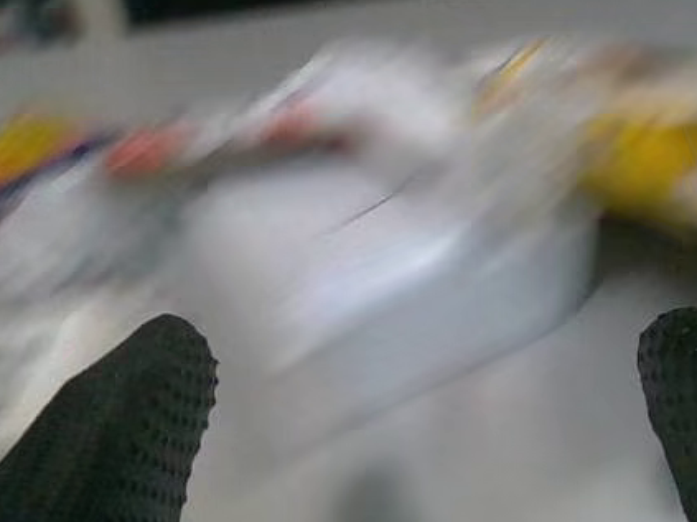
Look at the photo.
I'd like to know which is nearer the camera: the point at (399, 280) or the spot at (475, 127). The point at (399, 280).
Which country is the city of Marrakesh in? Marrakesh is in Morocco.
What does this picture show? It is a heavily blurred view between two dark, bumpy gripper fingers, showing a pale, shiny, whitish shape with patches of red and yellow around it.
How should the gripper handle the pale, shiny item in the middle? Hold the camera still until the view is sharp, then close the fingers slowly and gently around it.
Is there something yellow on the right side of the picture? Yes, there is a blurry yellow patch on the right side.
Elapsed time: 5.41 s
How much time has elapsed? 5.41 seconds
